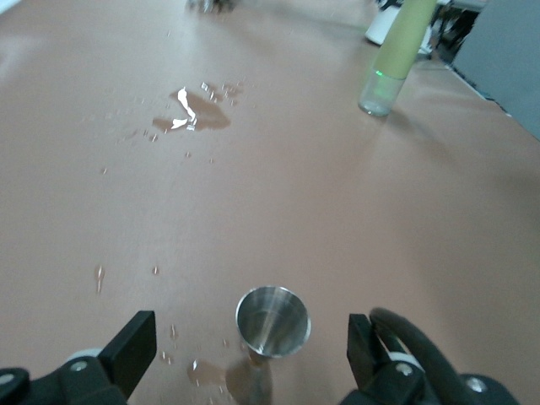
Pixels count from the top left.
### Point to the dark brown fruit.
no dark brown fruit in view

### how much further forward from the jaw tips to the steel jigger
In cm, please. Roughly is fine.
6

